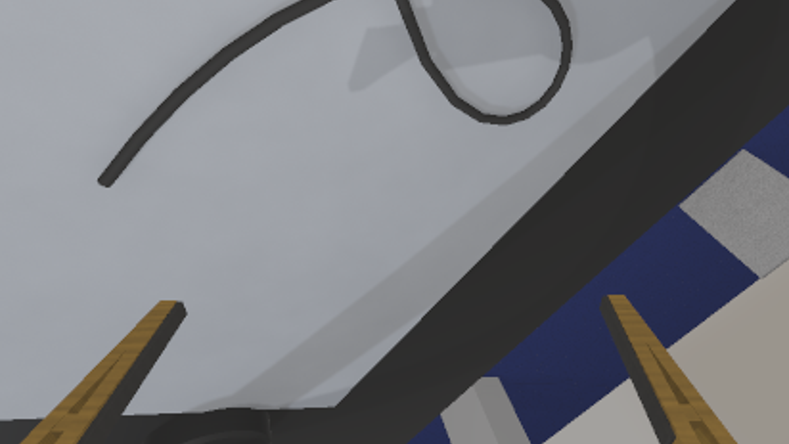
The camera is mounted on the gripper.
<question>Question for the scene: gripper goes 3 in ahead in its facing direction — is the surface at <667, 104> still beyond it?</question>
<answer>Yes.</answer>
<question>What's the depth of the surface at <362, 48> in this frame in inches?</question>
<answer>7.2 in.</answer>
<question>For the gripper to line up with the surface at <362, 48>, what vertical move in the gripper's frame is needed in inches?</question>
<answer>1.4 in up.</answer>
